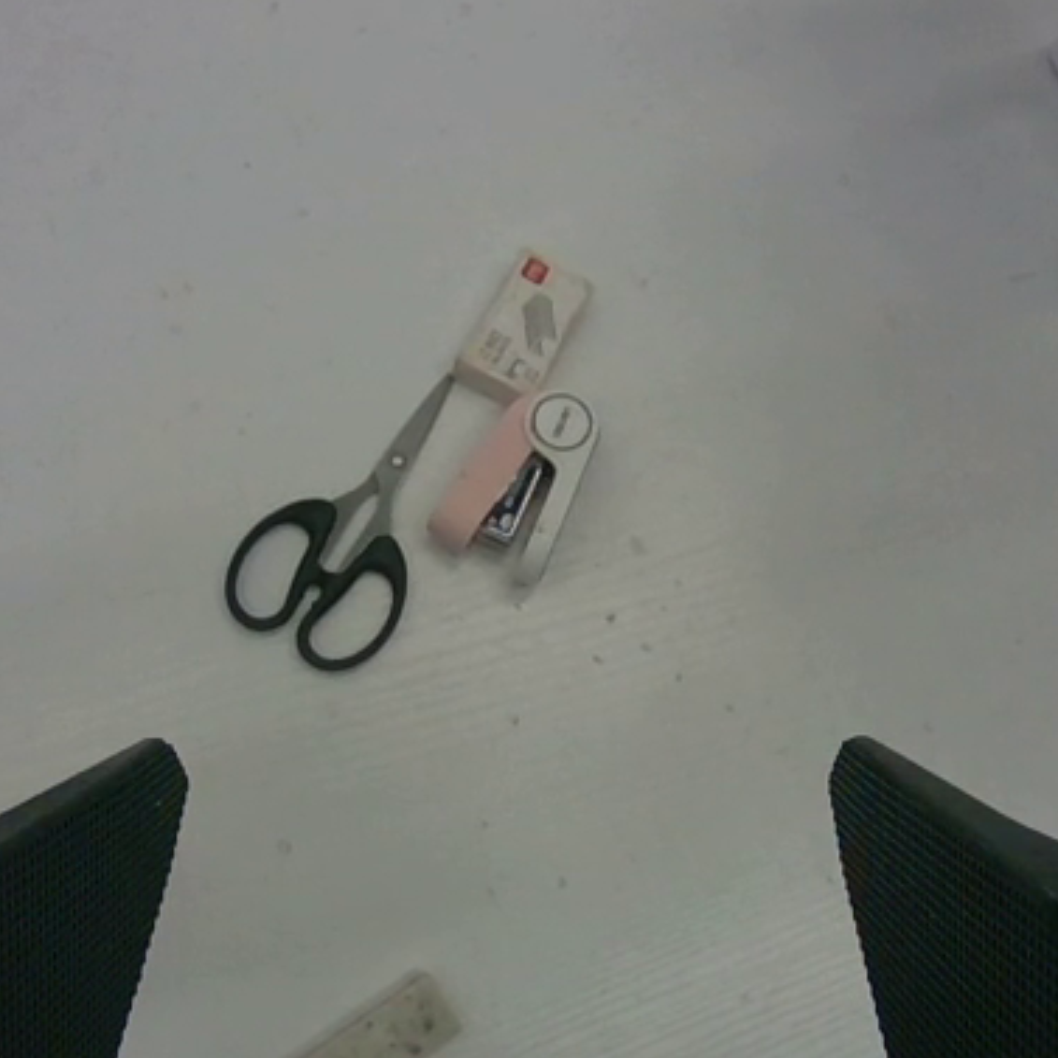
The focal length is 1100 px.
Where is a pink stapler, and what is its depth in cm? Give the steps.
Position in the image: (520, 478)
Edges: (487, 546), (563, 393)
Size in the image = sqrt((563 - 487)^2 + (546 - 393)^2) = 171 px
Real size ≈ 5.8 cm
Depth = focal length * real size / size in the image = 1100 * 5.8 / 171 = 37.3 cm
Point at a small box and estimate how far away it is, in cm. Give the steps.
Position in the image: (514, 343)
Edges: (487, 393), (557, 265)
Size in the image = sqrt((557 - 487)^2 + (393 - 265)^2) = 146 px
Real size ≈ 5.5 cm
Depth = focal length * real size / size in the image = 1100 * 5.5 / 146 = 41.4 cm
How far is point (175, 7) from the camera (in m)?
0.414
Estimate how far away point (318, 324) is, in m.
0.394
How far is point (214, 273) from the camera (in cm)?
39.3
